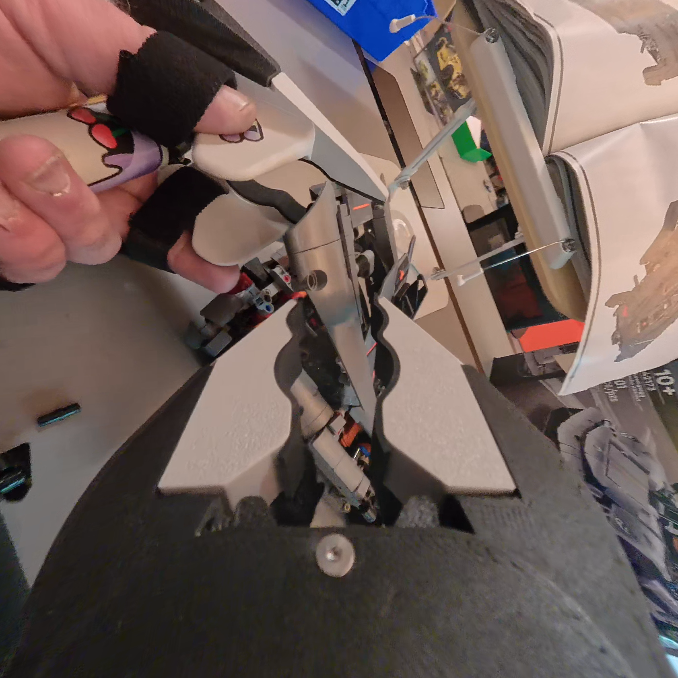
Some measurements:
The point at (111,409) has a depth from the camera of 0.177 m.
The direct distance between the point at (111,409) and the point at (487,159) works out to 2.657 m.
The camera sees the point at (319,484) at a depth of 0.225 m.
